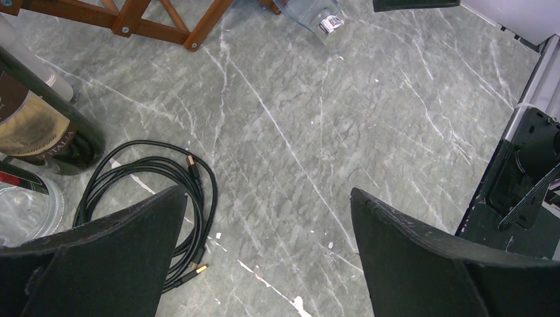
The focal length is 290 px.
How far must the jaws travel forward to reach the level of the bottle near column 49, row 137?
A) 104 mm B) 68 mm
A)
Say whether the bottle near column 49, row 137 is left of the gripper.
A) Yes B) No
A)
